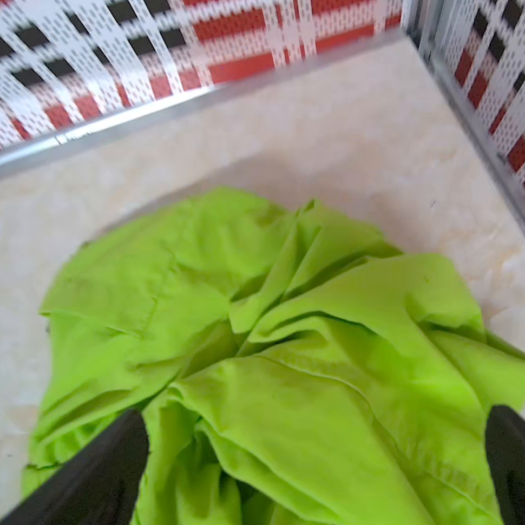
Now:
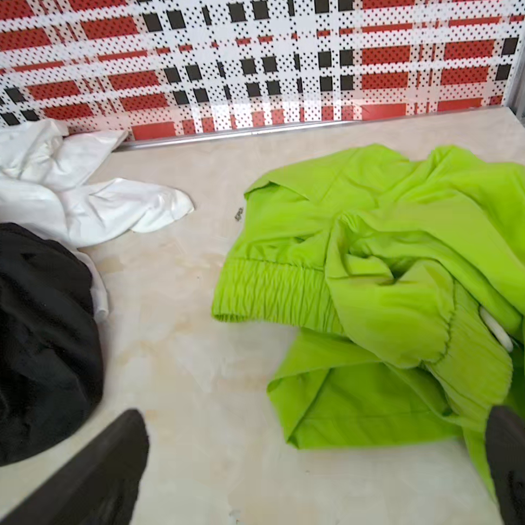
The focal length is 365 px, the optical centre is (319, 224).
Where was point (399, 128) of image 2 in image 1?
[264, 104]
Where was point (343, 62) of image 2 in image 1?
[155, 9]
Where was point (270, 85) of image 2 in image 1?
[53, 65]
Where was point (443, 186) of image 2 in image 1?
[310, 316]
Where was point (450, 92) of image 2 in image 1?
[330, 24]
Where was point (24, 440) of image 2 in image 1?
out of view
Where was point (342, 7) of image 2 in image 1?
out of view
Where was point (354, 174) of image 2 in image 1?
[193, 256]
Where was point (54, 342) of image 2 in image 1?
out of view
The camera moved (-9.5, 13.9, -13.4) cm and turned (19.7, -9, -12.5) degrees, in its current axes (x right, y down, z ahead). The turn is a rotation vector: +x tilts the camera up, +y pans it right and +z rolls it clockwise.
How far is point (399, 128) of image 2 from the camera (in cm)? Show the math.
In image 1: (264, 104)
Lens distortion: small, but non-square pixels can throw off triangulation
Depth ≈ 50.7 cm
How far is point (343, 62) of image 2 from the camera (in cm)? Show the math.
In image 1: (155, 9)
Lens distortion: small, but non-square pixels can throw off triangulation
Depth ≈ 51.7 cm
